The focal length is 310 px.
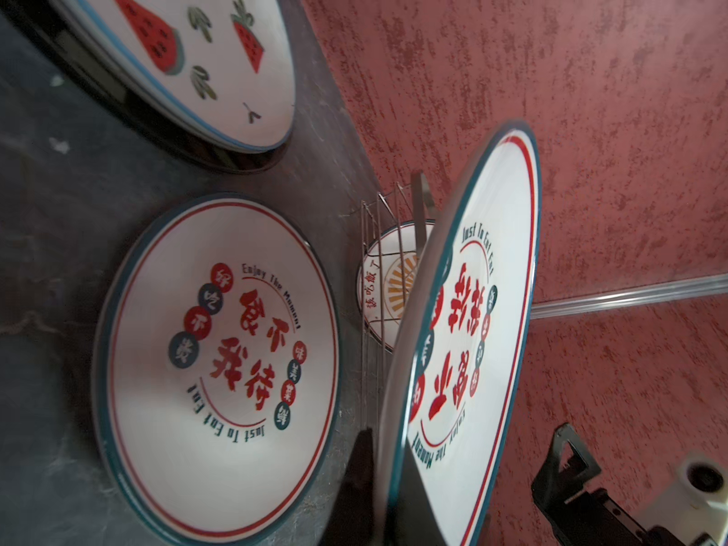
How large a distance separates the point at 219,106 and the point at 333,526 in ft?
0.702

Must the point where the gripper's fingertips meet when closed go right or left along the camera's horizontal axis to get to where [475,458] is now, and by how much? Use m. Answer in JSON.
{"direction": "right", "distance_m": 0.067}

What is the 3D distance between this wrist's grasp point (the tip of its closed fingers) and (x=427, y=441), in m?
0.058

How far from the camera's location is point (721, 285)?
75.3cm

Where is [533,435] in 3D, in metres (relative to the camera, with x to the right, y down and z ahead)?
(0.438, 0.391, 0.768)

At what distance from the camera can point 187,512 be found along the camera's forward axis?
0.152 metres

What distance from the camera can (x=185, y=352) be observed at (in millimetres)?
176

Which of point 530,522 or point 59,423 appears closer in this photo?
point 59,423

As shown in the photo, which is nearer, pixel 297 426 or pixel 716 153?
pixel 297 426

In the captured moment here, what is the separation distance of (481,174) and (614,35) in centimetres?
52.6

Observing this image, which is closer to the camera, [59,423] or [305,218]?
[59,423]

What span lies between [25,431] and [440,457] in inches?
6.76

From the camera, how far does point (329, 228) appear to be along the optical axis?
1.237 feet

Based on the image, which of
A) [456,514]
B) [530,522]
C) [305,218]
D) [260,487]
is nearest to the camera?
[456,514]

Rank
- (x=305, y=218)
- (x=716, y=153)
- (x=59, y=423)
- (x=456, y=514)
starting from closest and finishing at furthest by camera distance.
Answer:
(x=59, y=423)
(x=456, y=514)
(x=305, y=218)
(x=716, y=153)

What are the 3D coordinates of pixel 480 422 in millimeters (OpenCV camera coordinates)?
(78, 93, 201)

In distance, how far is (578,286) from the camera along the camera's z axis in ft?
2.752

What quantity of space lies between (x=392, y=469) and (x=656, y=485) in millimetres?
921

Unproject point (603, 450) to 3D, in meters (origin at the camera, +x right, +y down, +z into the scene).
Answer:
(0.566, 0.390, 0.693)

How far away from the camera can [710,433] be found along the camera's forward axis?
0.633 metres

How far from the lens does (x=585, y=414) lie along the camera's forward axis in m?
0.745

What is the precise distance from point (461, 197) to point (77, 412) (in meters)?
0.173

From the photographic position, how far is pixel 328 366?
0.288 m

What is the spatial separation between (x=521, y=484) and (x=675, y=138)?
0.750 m

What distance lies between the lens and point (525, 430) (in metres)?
0.781

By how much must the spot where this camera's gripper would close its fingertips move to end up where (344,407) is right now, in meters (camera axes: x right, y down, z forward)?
(-0.025, 0.087, 0.243)

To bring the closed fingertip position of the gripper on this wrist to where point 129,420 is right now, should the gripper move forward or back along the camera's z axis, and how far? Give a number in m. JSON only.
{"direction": "forward", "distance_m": 0.042}
